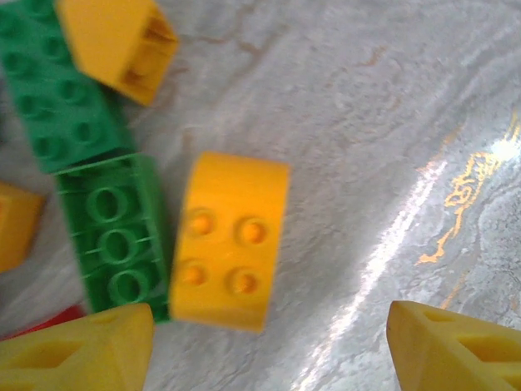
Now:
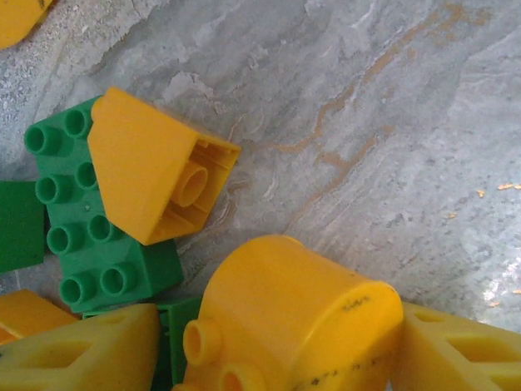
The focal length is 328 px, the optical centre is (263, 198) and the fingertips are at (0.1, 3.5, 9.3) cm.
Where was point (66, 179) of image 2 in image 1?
[29, 54]
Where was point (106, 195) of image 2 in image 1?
[82, 42]
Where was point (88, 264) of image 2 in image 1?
[56, 125]
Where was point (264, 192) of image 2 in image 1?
[199, 74]
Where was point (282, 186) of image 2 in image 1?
[213, 69]
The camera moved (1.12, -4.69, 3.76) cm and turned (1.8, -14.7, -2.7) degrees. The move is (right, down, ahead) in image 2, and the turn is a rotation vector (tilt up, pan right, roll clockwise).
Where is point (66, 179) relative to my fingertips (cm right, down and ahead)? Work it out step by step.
Same point in image 1: (29, 54)
Lens distortion: small
Without the rotation = (29, 54) rotated by (-1.8, 14.7, 2.7) degrees = (146, 76)
Disparity in y = 76 - 179 = -103 px
Pixels from centre = 76 - 198 = -122 px
Depth = (focal length · move down - pixels from centre · move ahead) / disparity = (328 · (-4.69) - (-122) · 3.76) / (-103) = (-1538.32 - (-458.72)) / (-103) = -1079.6 / (-103) = 10.5 cm
Right of the camera = (x - centre x) · depth / focal length = (66 - 263) · 10.5 / 328 = -6.3 cm
Down from the camera = (y - centre y) · depth / focal length = (179 - 198) · 10.5 / 328 = -0.6 cm
From the fingertips = (right, down, depth) - fingertips = (-6.3, -0.6, 10.5) - (0.1, 3.5, 9.3) = (-6.4, -4.1, 1.2) cm
Between the fingers? no
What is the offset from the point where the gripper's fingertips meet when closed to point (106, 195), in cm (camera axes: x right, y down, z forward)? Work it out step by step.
Same point in image 1: (82, 42)
Lens distortion: small
Without the rotation = (82, 42) rotated by (-1.8, 14.7, 2.7) degrees = (188, 63)
Disparity in y = 63 - 195 = -132 px
Pixels from centre = 63 - 198 = -135 px
Depth = (focal length · move down - pixels from centre · move ahead) / disparity = (328 · (-4.69) - (-135) · 3.76) / (-132) = (-1538.32 - (-507.6)) / (-132) = -1030.72 / (-132) = 7.8 cm
Right of the camera = (x - centre x) · depth / focal length = (106 - 263) · 7.8 / 328 = -3.7 cm
Down from the camera = (y - centre y) · depth / focal length = (195 - 198) · 7.8 / 328 = -0.1 cm
From the fingertips = (right, down, depth) - fingertips = (-3.7, -0.1, 7.8) - (0.1, 3.5, 9.3) = (-3.8, -3.6, -1.5) cm
Between the fingers? no
